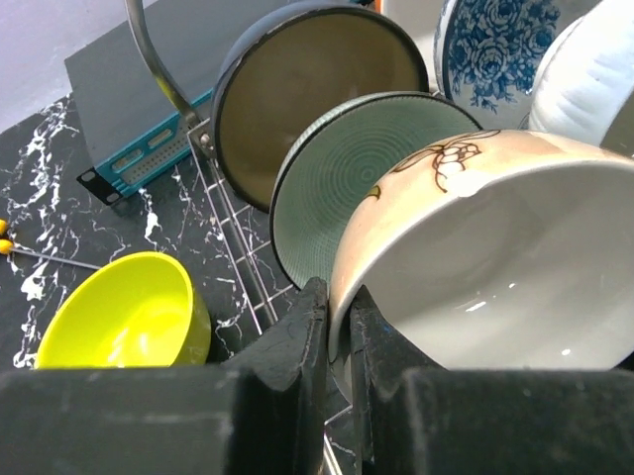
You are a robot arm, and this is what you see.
Point 269,178 is how far from the camera, in cm? That's 24.6 centimeters.
What's the depth to point 119,114, in cm? It's 44.8 centimeters away.
Of point 90,212 and point 416,53, which has the smaller depth? Point 416,53 sits closer.
Tell me if point 160,96 is nearer to the camera than 20 centimeters. no
How distant is point 416,53 from point 269,178, in cm? That's roughly 10.6 centimeters.
